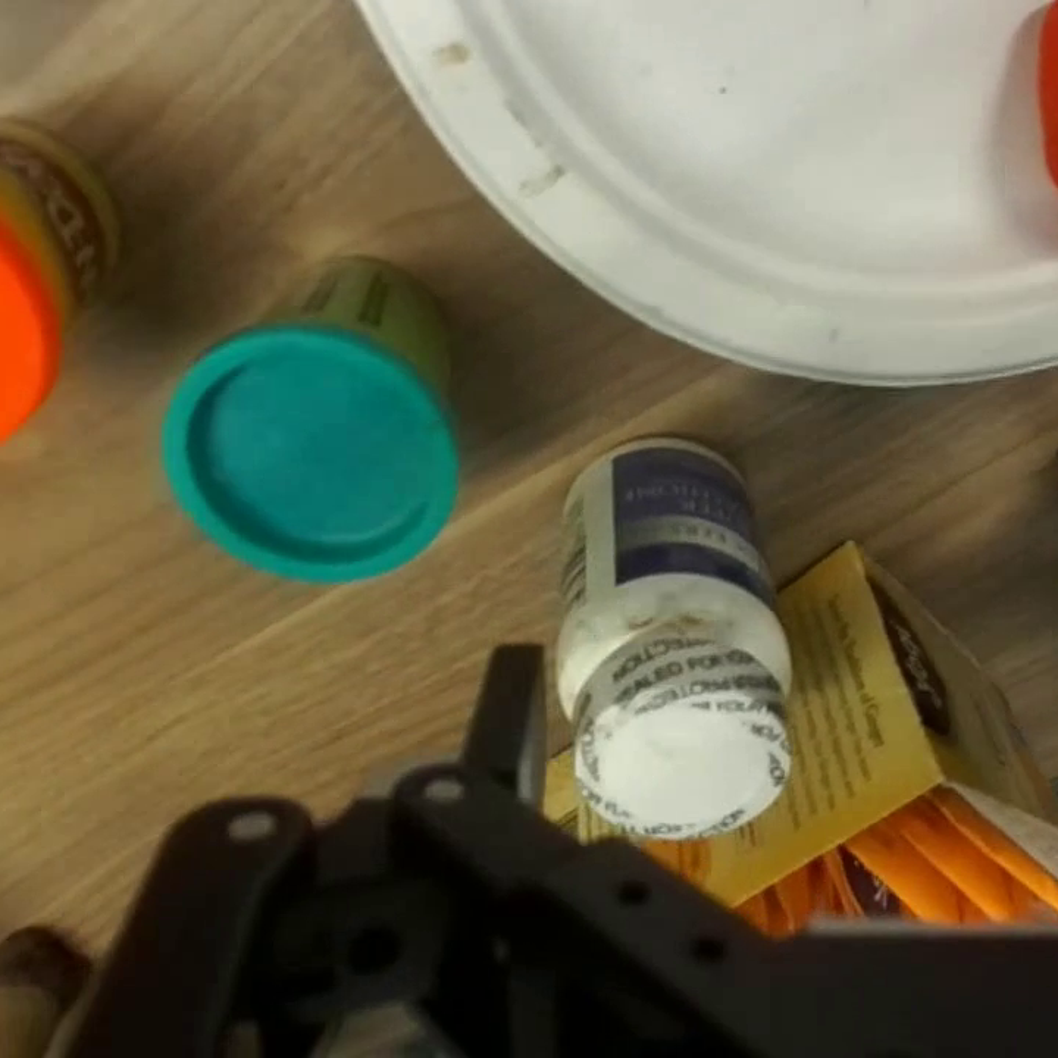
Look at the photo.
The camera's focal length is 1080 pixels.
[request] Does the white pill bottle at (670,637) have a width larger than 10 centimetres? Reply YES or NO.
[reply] NO
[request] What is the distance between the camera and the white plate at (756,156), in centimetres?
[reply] The white plate at (756,156) appears at a camera distance of 21.3 centimetres.
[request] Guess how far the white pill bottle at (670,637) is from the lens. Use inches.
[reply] From the viewpoint of this photo, the white pill bottle at (670,637) is 7.7 inches away.
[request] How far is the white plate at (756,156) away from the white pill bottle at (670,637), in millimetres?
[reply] The real-world distance between the white plate at (756,156) and the white pill bottle at (670,637) is approximately 97 millimetres.
